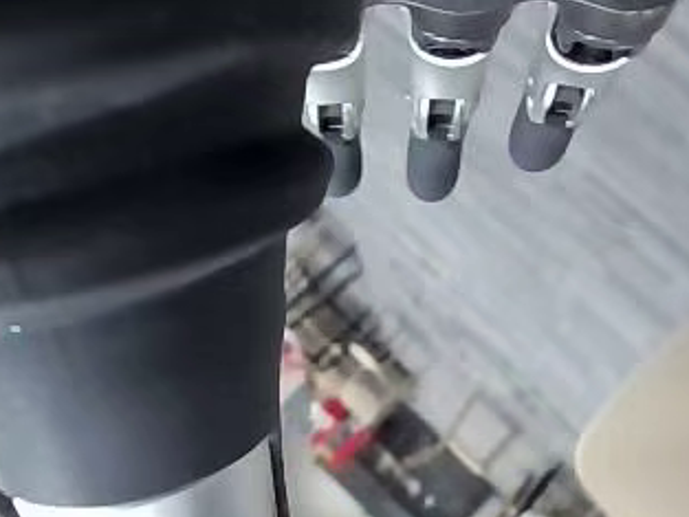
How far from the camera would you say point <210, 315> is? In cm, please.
6.6 centimeters
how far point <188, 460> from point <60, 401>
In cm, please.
1.5 centimeters
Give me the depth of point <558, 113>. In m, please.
0.159 meters
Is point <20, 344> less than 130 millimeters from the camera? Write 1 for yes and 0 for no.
1
